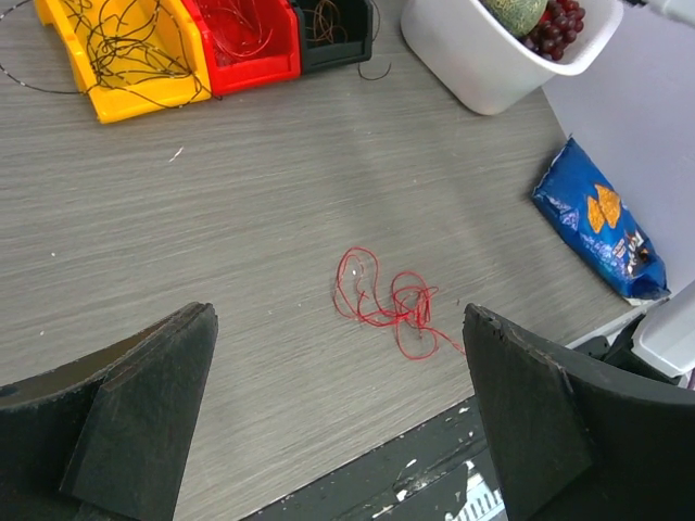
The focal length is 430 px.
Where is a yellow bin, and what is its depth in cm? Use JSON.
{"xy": [136, 54], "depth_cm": 46.8}
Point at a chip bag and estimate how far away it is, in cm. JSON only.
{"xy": [576, 198], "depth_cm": 66.7}
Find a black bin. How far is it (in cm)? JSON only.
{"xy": [345, 46], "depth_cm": 56.3}
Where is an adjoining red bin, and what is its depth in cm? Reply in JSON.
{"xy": [250, 35], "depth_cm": 54.7}
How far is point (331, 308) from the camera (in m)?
0.484
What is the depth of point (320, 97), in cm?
57.1
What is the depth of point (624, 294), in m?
0.679
